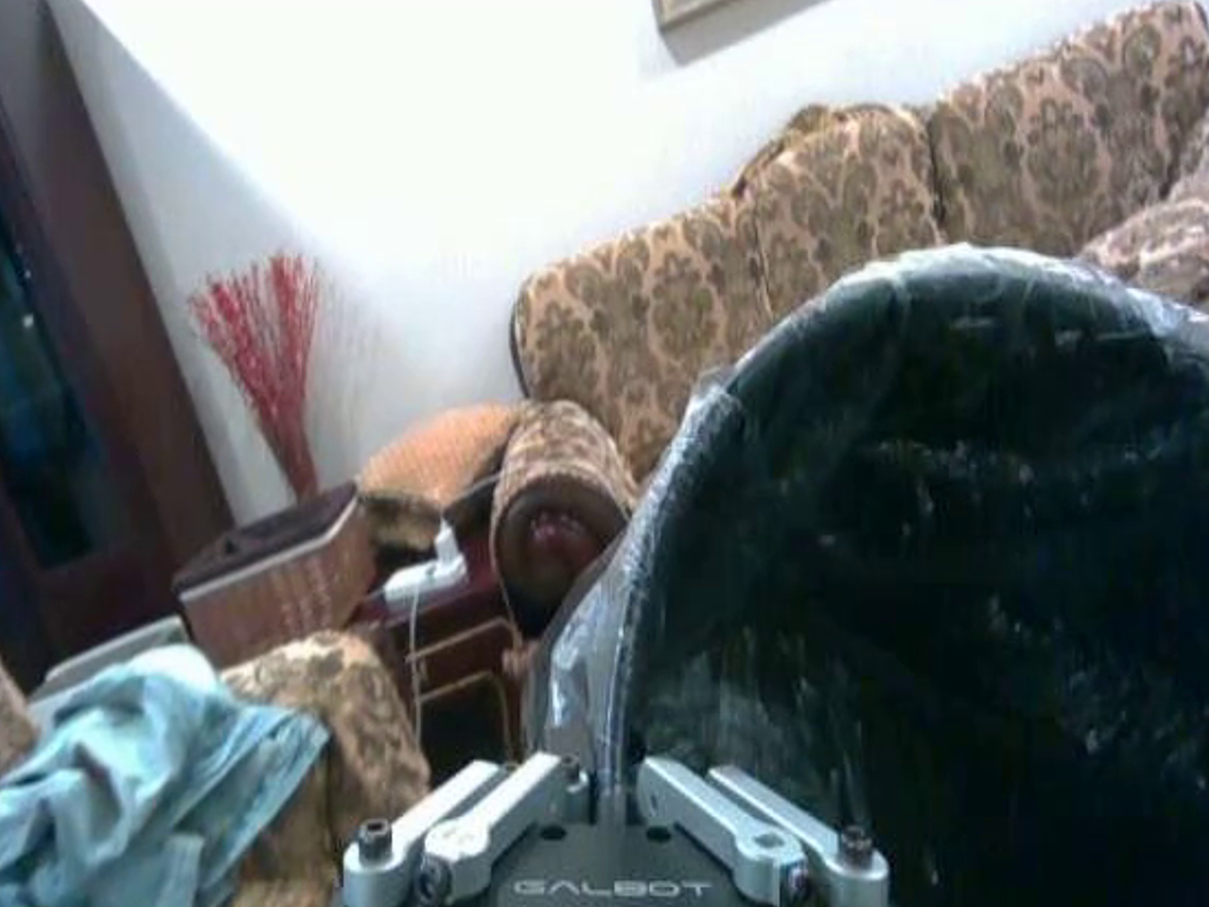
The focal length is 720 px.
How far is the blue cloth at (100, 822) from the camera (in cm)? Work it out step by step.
Physical span ≈ 33.5 cm
Edge pixels: (18, 767), (223, 903)
Span in pixels = √((223 - 18)² + (903 - 767)²) = 246 px
Distance = focal length × physical span / span in pixels = 720 × 33.5 / 246 = 98.0 cm
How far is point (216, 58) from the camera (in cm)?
226.8
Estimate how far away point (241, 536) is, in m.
2.06
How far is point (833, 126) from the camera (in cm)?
211.9
